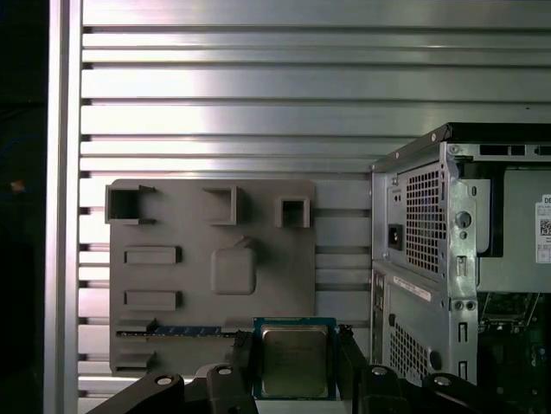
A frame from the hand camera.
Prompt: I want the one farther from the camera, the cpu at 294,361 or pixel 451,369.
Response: Pixel 451,369

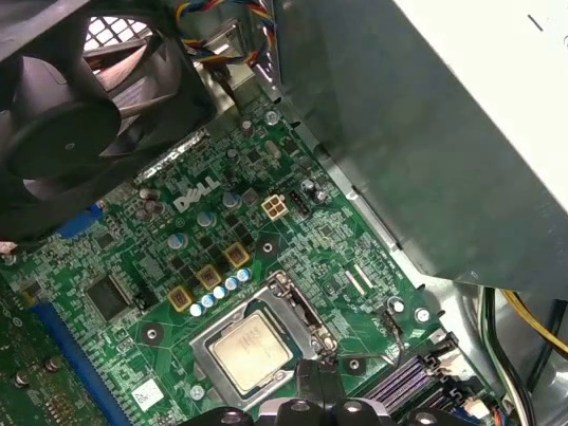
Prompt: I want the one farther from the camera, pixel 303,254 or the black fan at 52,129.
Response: Pixel 303,254

